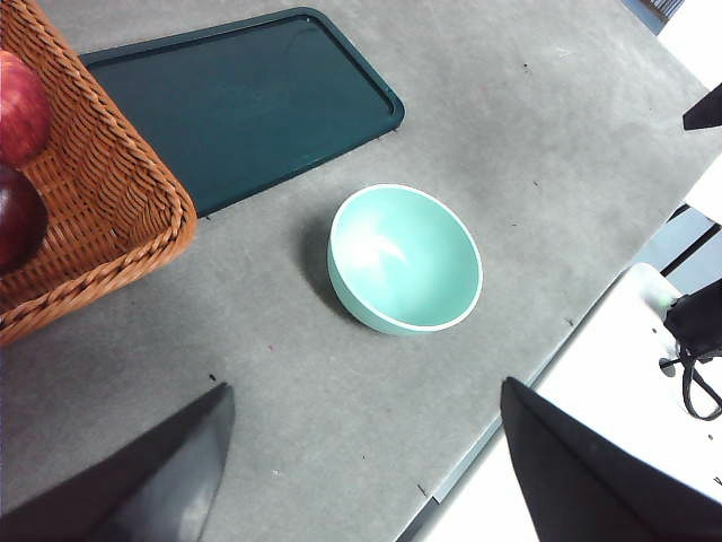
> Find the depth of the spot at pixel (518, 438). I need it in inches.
4 inches, roughly.
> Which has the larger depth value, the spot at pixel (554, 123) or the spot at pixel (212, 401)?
I'd go with the spot at pixel (554, 123).
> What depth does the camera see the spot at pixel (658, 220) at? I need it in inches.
It's roughly 24 inches from the lens.
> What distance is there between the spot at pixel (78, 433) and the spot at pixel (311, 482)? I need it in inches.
Around 5 inches.
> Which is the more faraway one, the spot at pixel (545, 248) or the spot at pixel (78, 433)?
I think the spot at pixel (545, 248).
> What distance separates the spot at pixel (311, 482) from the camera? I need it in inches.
Approximately 13 inches.
